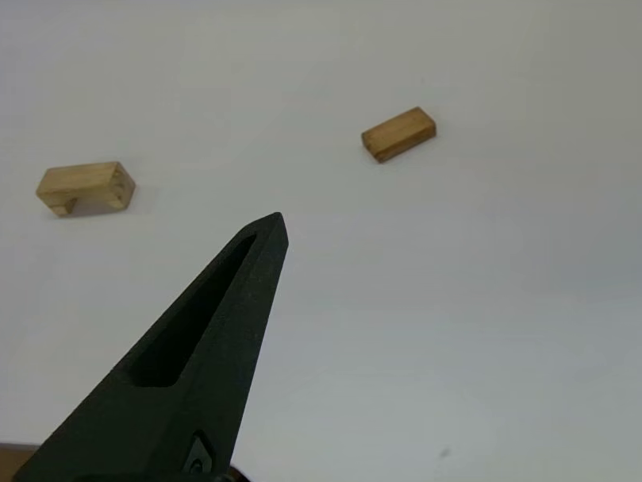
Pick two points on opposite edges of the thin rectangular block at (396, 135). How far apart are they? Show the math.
Physical span: about 6.8 cm
Endpoints: (366, 150), (431, 118)
Span in pixels = sqrt((431 - 366)^2 + (150 - 118)^2) = 72 px
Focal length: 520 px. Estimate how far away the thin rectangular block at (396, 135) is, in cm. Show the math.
Depth = focal length * physical span / span in pixels = 520 * 6.8 / 72 = 49.1 cm
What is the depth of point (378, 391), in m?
0.35
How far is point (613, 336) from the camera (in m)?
0.37
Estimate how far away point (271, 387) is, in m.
0.36
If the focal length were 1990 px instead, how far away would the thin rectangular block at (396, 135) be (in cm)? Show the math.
Depth = focal length * physical span / span in pixels = 1990 * 6.8 / 72 = 187.9 cm
